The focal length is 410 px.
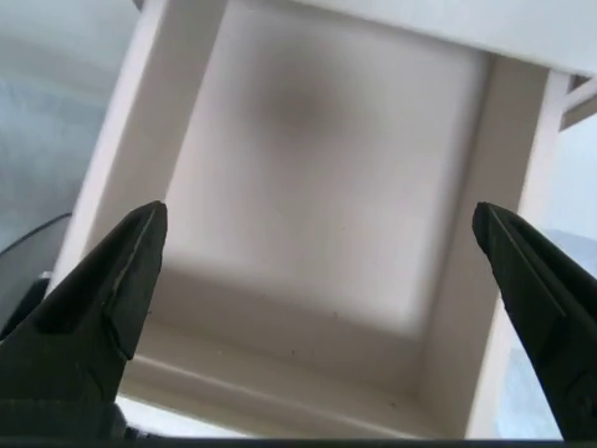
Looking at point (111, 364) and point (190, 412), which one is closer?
point (111, 364)

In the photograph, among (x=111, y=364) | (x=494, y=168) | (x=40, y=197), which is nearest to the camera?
(x=111, y=364)

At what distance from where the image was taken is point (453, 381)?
0.369 meters

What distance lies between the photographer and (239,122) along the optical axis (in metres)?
0.471

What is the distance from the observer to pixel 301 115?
1.552 feet

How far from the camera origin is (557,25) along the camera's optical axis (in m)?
0.245

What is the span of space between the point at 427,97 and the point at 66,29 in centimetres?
39.6

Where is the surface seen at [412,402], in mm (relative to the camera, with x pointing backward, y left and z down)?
(-430, -120, 188)

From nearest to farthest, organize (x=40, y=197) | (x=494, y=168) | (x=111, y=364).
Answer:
1. (x=111, y=364)
2. (x=494, y=168)
3. (x=40, y=197)

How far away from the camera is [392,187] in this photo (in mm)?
467

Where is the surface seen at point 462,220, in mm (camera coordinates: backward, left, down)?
(-435, -174, -3)

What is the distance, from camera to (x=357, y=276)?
0.457 meters

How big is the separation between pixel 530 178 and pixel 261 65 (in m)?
0.310

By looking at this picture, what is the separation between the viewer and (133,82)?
12.81 inches

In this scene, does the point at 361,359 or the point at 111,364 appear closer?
the point at 111,364

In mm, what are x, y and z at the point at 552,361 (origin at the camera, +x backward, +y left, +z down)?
(-94, -58, 32)

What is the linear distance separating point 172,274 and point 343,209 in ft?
0.681

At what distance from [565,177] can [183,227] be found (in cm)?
45.7

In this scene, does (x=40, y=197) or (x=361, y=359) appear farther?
(x=40, y=197)

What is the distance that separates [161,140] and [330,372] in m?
0.305

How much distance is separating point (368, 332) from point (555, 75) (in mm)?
299

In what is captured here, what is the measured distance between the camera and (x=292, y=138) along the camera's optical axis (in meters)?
0.472

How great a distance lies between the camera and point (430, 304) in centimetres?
45.3
